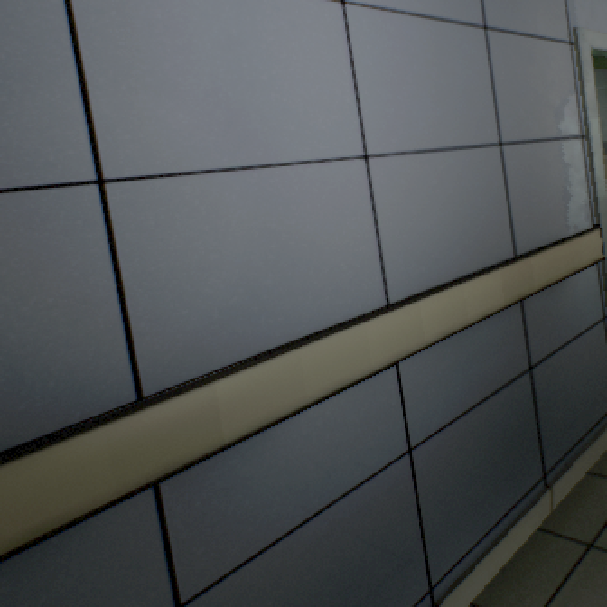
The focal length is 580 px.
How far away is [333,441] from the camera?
176 cm

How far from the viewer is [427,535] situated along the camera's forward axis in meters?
2.04

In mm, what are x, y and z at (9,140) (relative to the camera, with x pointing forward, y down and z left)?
(1199, -327, 558)

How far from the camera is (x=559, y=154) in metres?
2.59

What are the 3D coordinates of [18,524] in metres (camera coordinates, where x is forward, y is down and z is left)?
(1.22, 0.38, 0.49)

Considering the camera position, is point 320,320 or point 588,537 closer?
point 320,320

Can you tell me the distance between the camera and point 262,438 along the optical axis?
1606mm

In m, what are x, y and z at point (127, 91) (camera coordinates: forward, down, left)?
(1.32, -0.48, 0.39)

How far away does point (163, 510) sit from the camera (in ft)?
4.76

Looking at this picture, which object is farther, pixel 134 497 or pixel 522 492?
pixel 522 492

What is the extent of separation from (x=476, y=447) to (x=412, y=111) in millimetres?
1275

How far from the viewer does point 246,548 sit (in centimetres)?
160

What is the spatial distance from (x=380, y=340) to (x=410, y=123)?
0.76m

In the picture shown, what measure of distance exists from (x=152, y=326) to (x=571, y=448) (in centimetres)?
217

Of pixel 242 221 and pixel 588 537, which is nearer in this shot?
pixel 242 221

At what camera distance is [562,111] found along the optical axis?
2.61 meters

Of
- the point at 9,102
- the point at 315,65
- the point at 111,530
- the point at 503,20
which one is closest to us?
the point at 9,102

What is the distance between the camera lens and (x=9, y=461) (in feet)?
3.93

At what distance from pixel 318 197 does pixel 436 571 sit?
1.35 meters

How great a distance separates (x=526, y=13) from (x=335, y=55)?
1.28 meters

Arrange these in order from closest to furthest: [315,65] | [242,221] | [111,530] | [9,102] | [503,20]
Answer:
[9,102], [111,530], [242,221], [315,65], [503,20]

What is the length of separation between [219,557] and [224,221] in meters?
0.81

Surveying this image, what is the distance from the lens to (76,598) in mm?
1351
